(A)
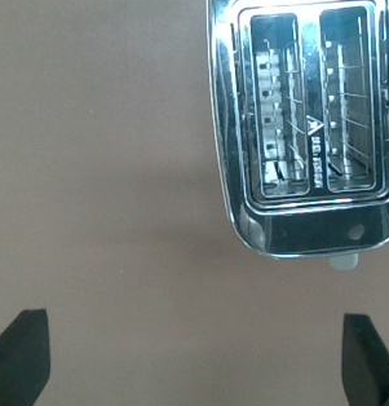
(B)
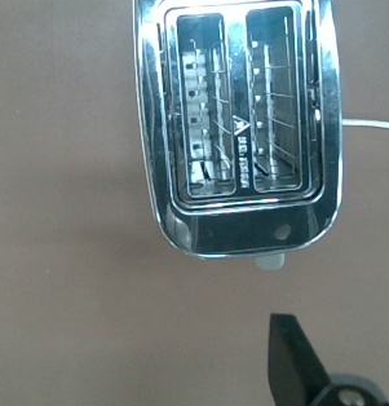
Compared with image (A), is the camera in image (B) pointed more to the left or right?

Right.

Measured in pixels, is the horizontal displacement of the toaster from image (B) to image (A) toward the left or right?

Right.

